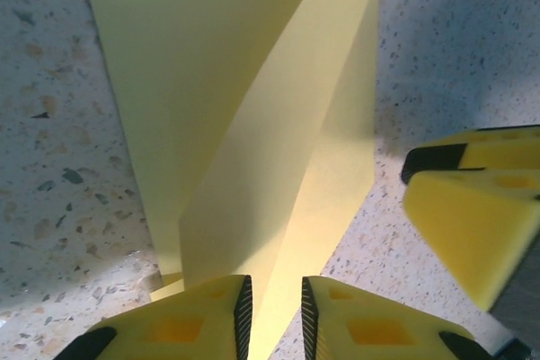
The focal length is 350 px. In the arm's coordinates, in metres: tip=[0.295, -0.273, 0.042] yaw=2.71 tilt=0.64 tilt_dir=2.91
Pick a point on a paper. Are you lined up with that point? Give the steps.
Paper: pixel (254, 145)
Spot straight below the gripper: (225, 242)
Offset right in the picture ≈ 0.012 m
Offset up in the picture ≈ 0.031 m
Picture right, in the arm's axes = (cos(yaw), sin(yaw)) = (cos(2.71), sin(2.71)) = (-0.908, 0.418)
Picture up, in the arm's axes = (-sin(yaw), cos(yaw)) = (-0.418, -0.908)
Move = offset right × picture right + offset up × picture up = 0.012 × (-0.908, 0.418) + 0.031 × (-0.418, -0.908) = (-0.024, -0.023) m
New position = tip + move = (0.295, -0.273) + (-0.024, -0.023) = (0.271, -0.296) m
Distance to move = √((-0.024)² + (-0.023)²) = 0.033 m
Lined up (within 0.02 m)? 0.033 ≥ 0.02, so no
